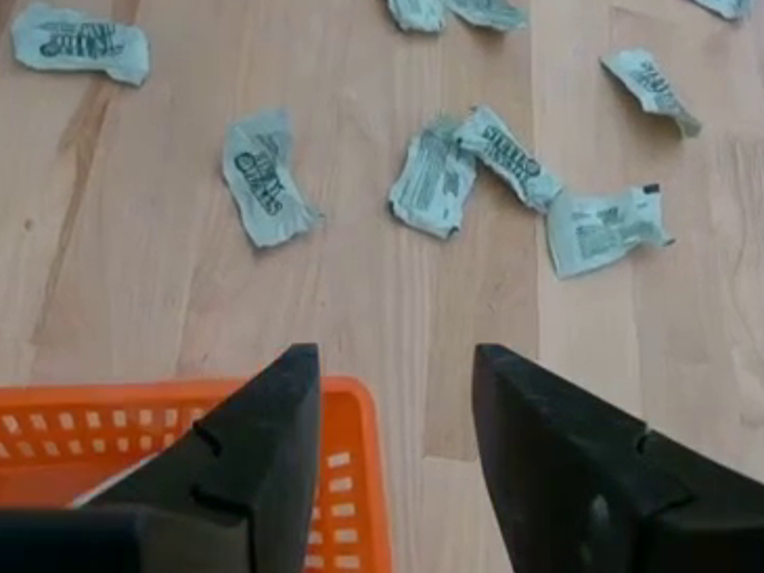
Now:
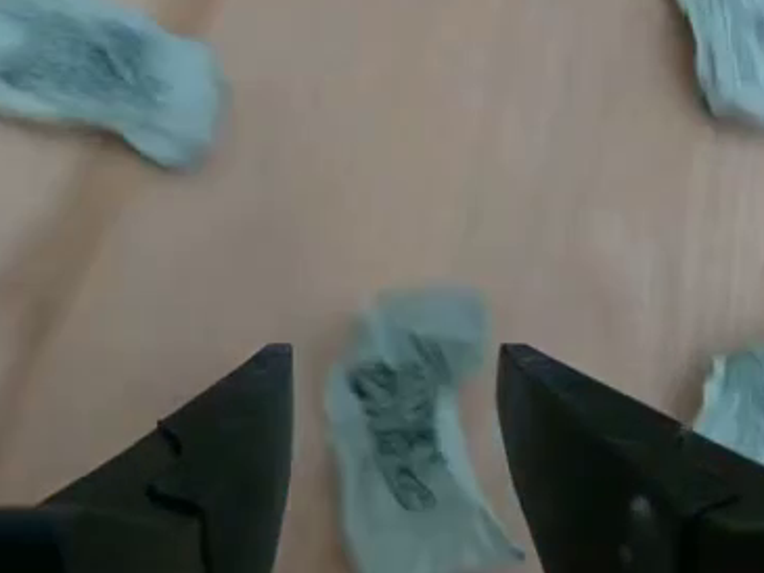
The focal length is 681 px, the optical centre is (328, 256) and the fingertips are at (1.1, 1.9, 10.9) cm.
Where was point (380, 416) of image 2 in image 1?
[251, 175]
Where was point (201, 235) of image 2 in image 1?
[152, 112]
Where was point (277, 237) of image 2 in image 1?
[188, 108]
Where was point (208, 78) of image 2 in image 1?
[142, 42]
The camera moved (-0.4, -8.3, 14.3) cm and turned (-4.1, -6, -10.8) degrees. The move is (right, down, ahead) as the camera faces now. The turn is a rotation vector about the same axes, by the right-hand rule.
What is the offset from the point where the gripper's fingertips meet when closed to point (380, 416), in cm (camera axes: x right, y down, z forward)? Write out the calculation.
Match in image 1: (251, 175)
Lens distortion: small
Corrected for the turn = (251, 175) rotated by (4.1, 6, 10.8) degrees = (343, 119)
Parallax in y = 119 - 416 = -297 px
Pixels from centre = 119 - 256 = -137 px
Depth = (focal length * move down - pixels from centre * move ahead) / parallax = (681 * (-8.3) - (-137) * 14.3) / (-297) = (-5652.3 - (-1959.1)) / (-297) = -3693.2 / (-297) = 12.4 cm
Right of the camera = (x - centre x) * depth / focal length = (380 - 328) * 12.4 / 681 = 0.9 cm
Down from the camera = (y - centre y) * depth / focal length = (416 - 256) * 12.4 / 681 = 2.9 cm
Offset = (right, down, depth) - fingertips = (0.9, 2.9, 12.4) - (1.1, 1.9, 10.9) = (-0.2, 1.0, 1.5) cm
Between the fingers? maybe
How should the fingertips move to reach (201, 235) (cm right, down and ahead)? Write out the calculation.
Match in image 1: (152, 112)
Lens distortion: small
Corrected for the turn = (152, 112) rotated by (4.1, 6, 10.8) degrees = (258, 40)
Parallax in y = 40 - 235 = -195 px
Pixels from centre = 40 - 256 = -216 px
Depth = (focal length * move down - pixels from centre * move ahead) / parallax = (681 * (-8.3) - (-216) * 14.3) / (-195) = (-5652.3 - (-3088.8)) / (-195) = -2563.5 / (-195) = 13.1 cm
Right of the camera = (x - centre x) * depth / focal length = (201 - 328) * 13.1 / 681 = -2.4 cm
Down from the camera = (y - centre y) * depth / focal length = (235 - 256) * 13.1 / 681 = -0.4 cm
Offset = (right, down, depth) - fingertips = (-2.4, -0.4, 13.1) - (1.1, 1.9, 10.9) = (-3.5, -2.3, 2.2) cm
Between the fingers? no
